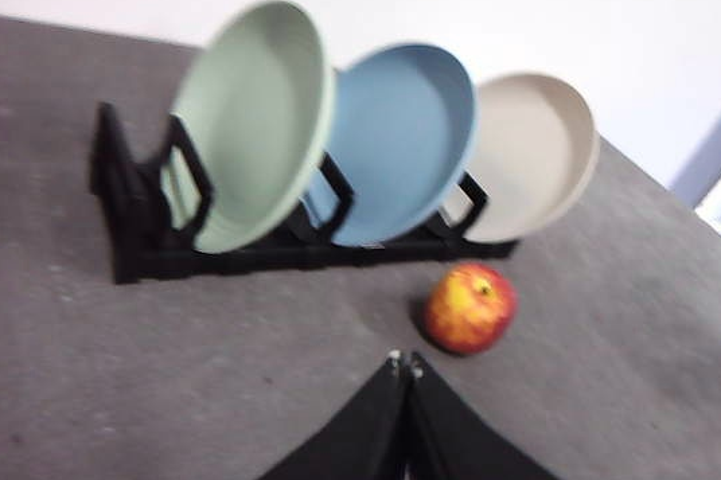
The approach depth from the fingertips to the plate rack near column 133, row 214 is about 27.5 cm.
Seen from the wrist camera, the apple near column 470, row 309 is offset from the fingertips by 5.0 cm to the right.
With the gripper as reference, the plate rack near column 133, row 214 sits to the left.
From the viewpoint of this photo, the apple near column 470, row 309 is 47.4 cm away.
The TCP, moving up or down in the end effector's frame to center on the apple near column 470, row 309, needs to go 13.8 cm down.
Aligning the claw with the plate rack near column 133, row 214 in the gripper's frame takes 18.0 cm to the left and 4.9 cm down.
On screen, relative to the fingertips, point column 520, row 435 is lower.
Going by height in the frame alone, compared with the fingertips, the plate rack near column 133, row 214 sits higher.
